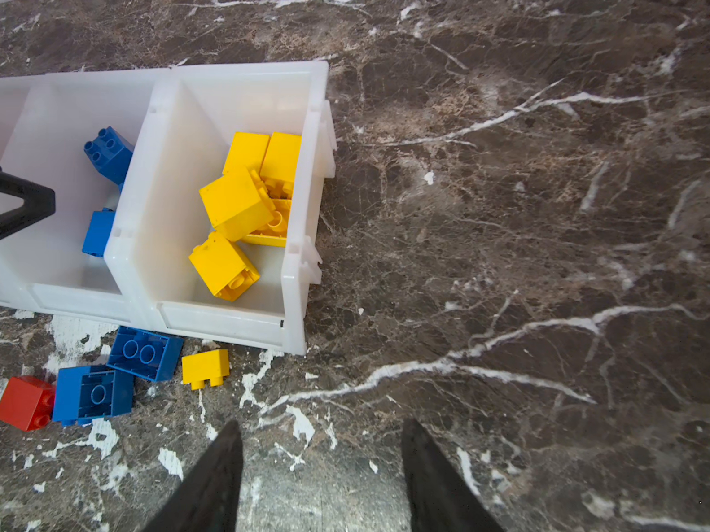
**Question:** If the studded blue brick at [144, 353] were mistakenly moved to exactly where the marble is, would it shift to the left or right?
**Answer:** Right

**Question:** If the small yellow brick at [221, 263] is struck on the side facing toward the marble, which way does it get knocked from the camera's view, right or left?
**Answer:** Left

